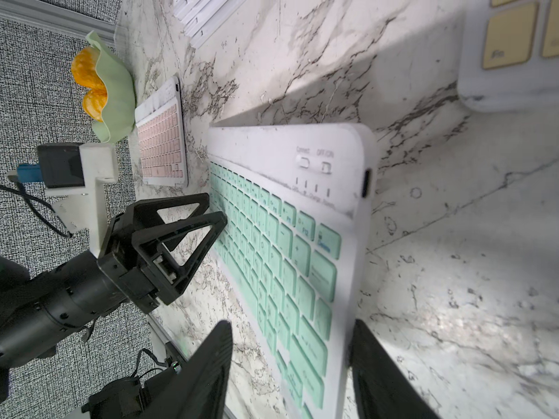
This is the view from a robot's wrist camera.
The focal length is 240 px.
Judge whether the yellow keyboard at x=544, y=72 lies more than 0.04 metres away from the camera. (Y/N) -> Y
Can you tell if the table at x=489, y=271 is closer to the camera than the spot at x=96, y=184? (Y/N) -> Y
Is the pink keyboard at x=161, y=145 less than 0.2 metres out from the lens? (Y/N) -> N
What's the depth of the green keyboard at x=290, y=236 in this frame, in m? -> 0.119 metres
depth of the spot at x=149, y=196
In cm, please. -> 55.0 centimetres
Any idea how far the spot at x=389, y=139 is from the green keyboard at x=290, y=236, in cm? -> 7.5 centimetres
